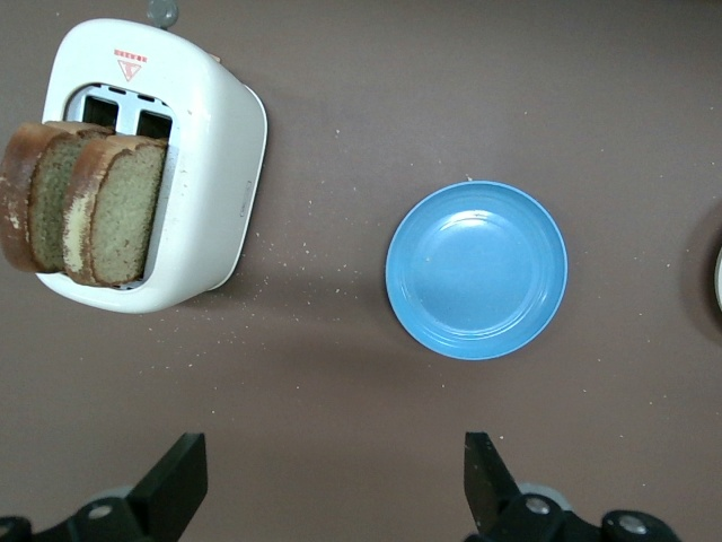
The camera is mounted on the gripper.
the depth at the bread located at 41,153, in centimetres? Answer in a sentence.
The camera's distance to the bread located at 41,153 comes out to 26.3 cm.
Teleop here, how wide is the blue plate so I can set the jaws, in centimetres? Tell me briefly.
Width-wise, the blue plate comes in at 19.7 cm.
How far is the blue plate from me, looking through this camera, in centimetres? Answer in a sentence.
From the lens, the blue plate is about 49.2 cm away.
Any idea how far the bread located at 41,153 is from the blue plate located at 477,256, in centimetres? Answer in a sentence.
Measured in 3D, the distance from the bread located at 41,153 to the blue plate located at 477,256 is 40.0 cm.
